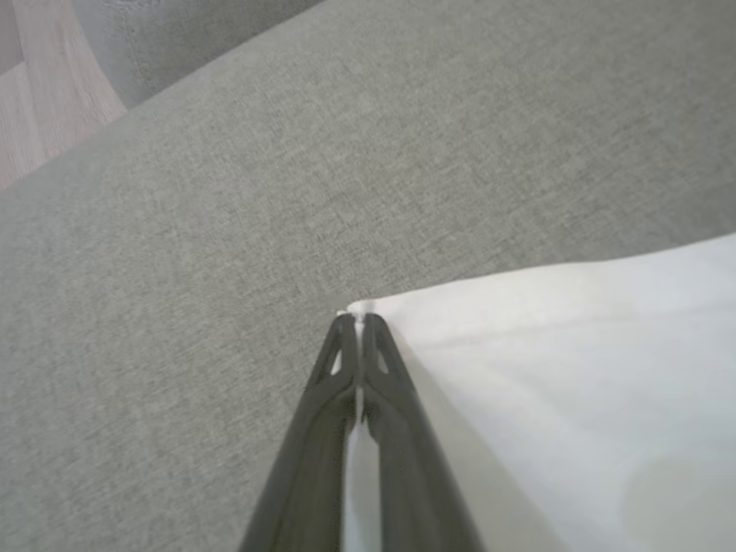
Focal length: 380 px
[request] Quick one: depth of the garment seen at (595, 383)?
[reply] Approximately 0.086m.
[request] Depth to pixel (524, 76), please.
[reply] 0.125m from the camera.
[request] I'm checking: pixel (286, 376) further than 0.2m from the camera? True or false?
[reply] False.
